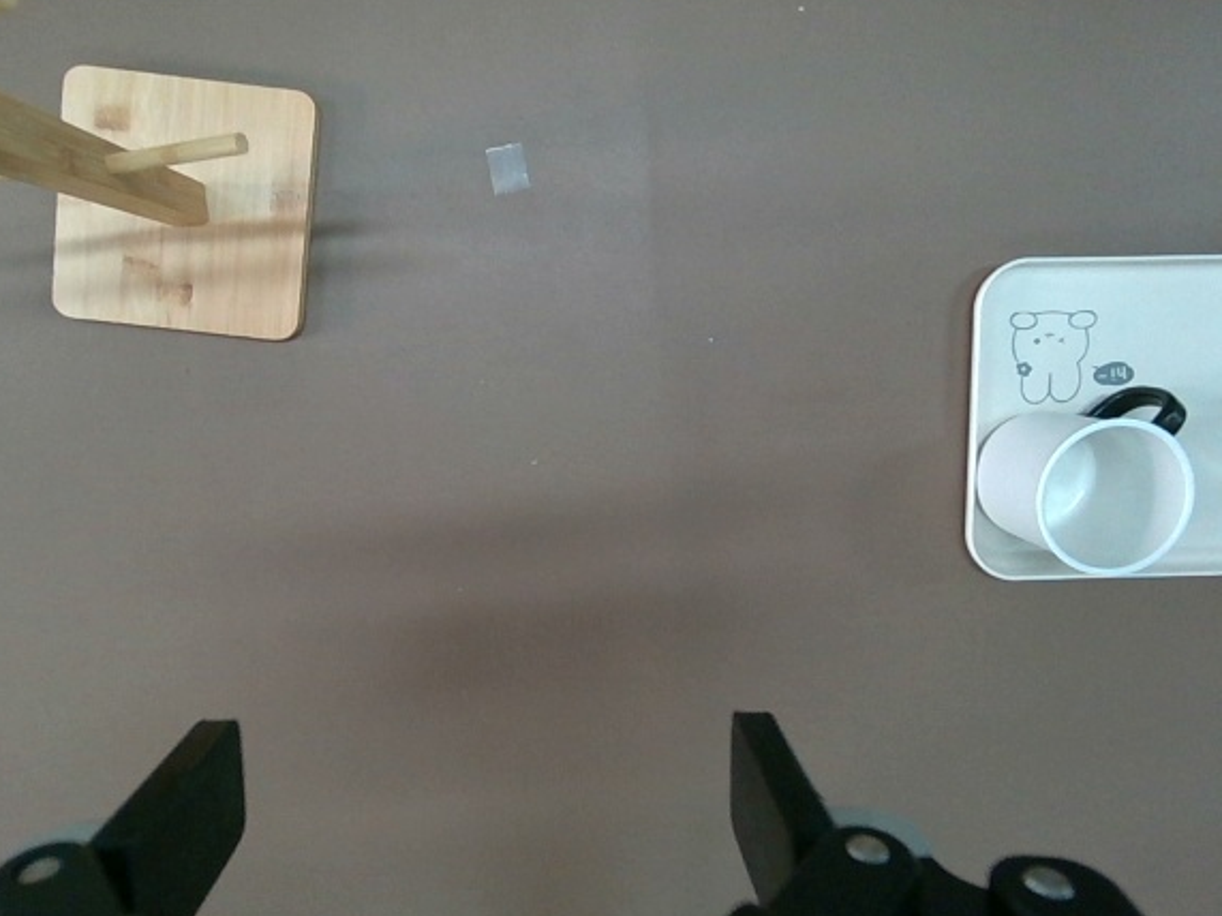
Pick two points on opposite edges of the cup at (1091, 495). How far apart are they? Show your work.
True span ≈ 10.5 cm
Endpoints: (1071, 413), (1111, 573)
Apparent span = √((1111 - 1071)² + (573 - 413)²) = 165 px
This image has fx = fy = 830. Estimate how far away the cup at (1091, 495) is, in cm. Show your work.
Distance from the camera = focal length · true span / apparent span = 830 · 10.5 / 165 = 52.8 cm
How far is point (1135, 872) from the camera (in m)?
0.602
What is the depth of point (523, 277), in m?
0.548
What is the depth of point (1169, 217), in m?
0.551
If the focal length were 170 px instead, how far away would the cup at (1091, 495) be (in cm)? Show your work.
Distance from the camera = focal length · true span / apparent span = 170 · 10.5 / 165 = 10.8 cm
